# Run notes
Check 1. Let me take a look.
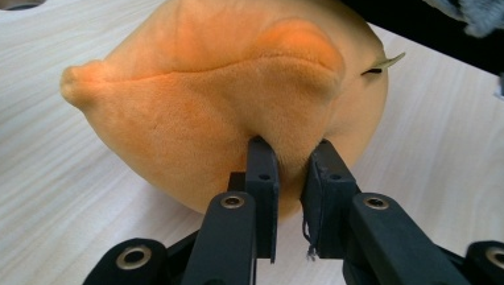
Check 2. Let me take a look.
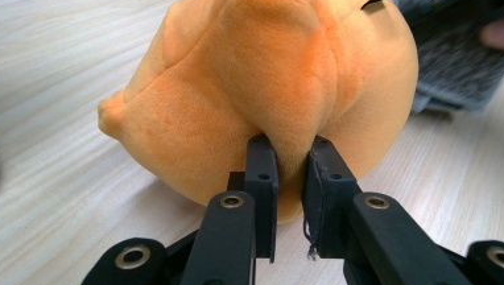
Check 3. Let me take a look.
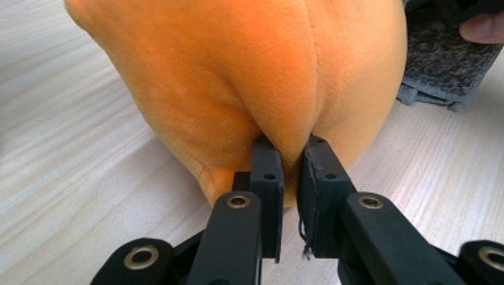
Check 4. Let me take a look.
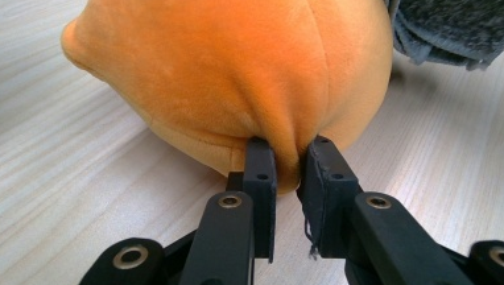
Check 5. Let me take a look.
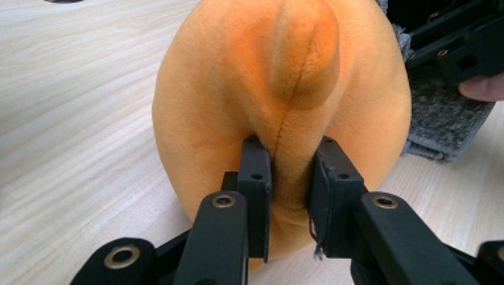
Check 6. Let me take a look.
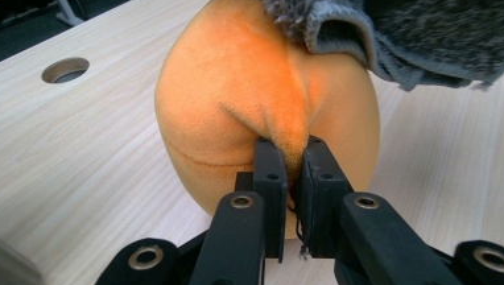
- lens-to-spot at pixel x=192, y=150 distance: 10.1 centimeters.
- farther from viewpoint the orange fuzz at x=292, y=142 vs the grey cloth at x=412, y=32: The grey cloth.
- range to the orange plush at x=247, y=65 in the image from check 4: 9.4 centimeters.
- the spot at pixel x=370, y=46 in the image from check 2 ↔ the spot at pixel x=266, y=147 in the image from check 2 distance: 5.4 centimeters.
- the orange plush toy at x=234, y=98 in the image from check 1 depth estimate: 9.6 centimeters.
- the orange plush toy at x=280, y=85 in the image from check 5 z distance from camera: 8.4 centimeters.
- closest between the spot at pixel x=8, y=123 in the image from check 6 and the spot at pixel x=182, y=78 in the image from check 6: The spot at pixel x=182, y=78 in the image from check 6.
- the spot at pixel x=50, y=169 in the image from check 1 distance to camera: 17.7 centimeters.
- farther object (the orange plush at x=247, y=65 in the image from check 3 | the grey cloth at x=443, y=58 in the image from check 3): The grey cloth.
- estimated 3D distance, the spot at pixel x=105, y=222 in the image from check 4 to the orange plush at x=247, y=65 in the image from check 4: 9.6 centimeters.
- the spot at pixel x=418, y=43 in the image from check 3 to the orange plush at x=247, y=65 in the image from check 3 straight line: 14.3 centimeters.
